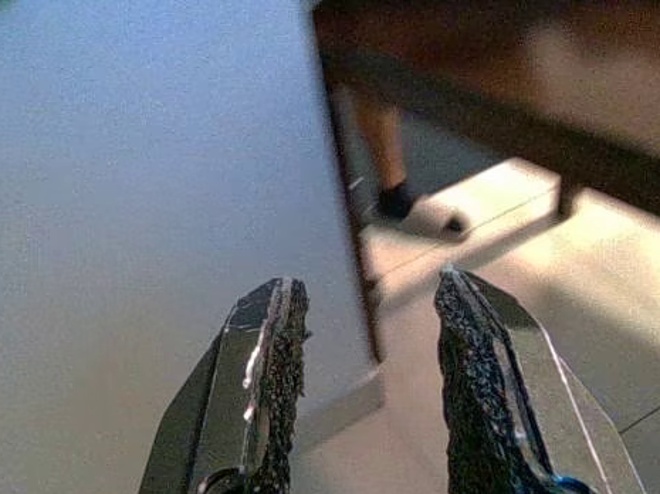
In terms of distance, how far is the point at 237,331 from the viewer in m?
0.086

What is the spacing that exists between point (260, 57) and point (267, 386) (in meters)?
0.546

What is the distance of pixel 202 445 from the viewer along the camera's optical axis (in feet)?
0.224

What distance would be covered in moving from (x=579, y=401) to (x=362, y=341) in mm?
827

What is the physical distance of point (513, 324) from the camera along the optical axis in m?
0.085

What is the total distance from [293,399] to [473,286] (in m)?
0.035

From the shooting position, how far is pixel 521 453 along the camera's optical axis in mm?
70

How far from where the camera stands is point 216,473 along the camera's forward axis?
6.5 centimetres

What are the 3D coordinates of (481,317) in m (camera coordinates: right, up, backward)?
(0.023, -0.011, -0.088)

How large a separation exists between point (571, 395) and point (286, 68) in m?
0.569

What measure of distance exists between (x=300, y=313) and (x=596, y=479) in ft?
0.186

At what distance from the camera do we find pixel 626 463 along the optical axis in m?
0.069

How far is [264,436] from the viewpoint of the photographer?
7.2 cm

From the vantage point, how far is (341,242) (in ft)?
2.580

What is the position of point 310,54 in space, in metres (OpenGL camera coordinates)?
(-0.022, 0.205, -0.609)

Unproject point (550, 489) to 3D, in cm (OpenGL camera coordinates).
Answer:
(2.4, -2.7, -6.6)

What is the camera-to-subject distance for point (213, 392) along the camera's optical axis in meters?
0.075

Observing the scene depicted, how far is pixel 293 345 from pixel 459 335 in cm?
2.6
